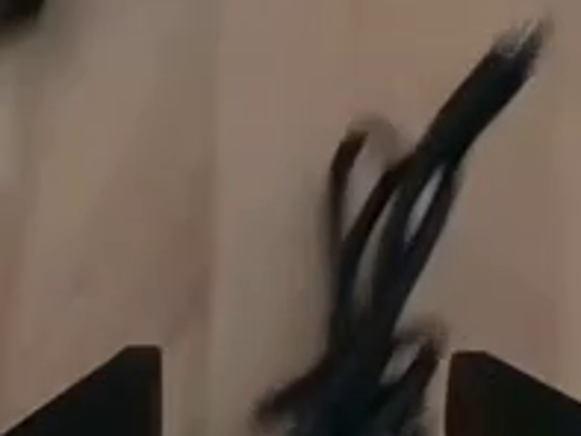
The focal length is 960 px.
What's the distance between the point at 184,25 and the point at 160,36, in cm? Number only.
0.7
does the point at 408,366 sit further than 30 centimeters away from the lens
no
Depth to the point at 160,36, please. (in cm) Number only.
25.2
